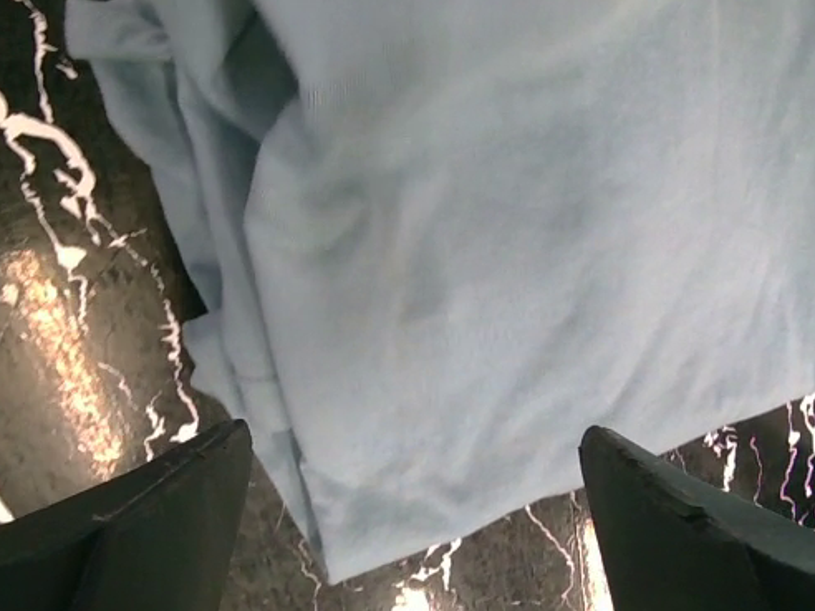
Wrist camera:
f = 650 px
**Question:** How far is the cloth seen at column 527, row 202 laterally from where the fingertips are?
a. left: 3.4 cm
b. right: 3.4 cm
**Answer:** b

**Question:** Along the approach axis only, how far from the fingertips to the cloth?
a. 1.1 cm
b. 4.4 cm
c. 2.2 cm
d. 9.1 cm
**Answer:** d

